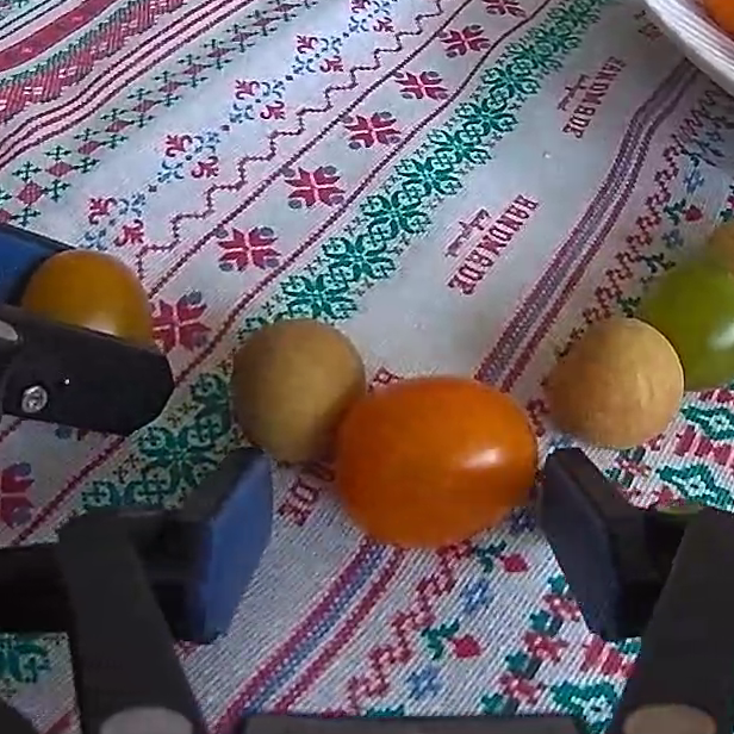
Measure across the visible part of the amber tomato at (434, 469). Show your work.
True span ≈ 2.9 cm
Edge pixels: (434, 377), (434, 546)
Apparent span = 546 − 377 = 169 px
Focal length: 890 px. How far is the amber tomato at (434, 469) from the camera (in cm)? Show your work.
Depth = focal length × true span ÷ apparent span = 890 × 2.9 ÷ 169 = 15.3 cm
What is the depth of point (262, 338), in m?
0.16
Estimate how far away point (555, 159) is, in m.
0.25
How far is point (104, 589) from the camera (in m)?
0.08
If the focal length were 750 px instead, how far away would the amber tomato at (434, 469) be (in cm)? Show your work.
Depth = focal length × true span ÷ apparent span = 750 × 2.9 ÷ 169 = 12.9 cm
